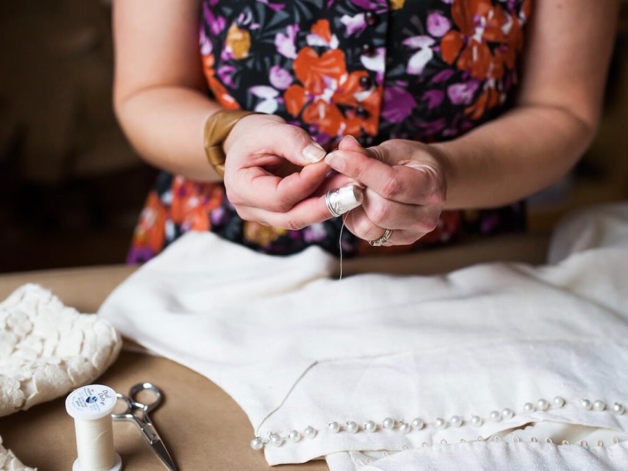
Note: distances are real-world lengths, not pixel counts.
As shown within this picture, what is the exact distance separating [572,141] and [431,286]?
0.27 meters

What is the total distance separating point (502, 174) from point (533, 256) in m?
0.21

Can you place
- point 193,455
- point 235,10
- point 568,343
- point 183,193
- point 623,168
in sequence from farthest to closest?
point 623,168, point 183,193, point 235,10, point 568,343, point 193,455

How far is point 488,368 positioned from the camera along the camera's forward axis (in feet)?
2.14

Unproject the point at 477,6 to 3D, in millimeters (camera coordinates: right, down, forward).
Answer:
(193, -270, 814)

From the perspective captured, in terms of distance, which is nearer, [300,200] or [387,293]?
[300,200]

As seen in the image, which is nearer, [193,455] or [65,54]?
[193,455]

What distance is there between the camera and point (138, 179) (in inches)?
90.4

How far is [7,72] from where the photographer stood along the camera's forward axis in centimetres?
196

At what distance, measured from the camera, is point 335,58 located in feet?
2.66

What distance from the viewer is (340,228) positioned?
902 millimetres

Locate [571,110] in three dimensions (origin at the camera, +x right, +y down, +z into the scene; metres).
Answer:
(0.32, -0.16, 0.87)

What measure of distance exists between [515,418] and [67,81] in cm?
176

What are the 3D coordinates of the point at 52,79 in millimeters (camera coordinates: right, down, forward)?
(-758, -453, 1991)

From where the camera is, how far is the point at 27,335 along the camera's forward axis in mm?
662

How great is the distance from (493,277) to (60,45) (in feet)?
5.42

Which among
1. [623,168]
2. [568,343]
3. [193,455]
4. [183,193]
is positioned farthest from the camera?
[623,168]

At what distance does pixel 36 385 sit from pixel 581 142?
691 mm

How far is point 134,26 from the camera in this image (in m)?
0.84

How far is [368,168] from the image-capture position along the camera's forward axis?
1.84 ft

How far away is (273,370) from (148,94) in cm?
40

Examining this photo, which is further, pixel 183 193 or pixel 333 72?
pixel 183 193

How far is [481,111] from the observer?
0.87 metres
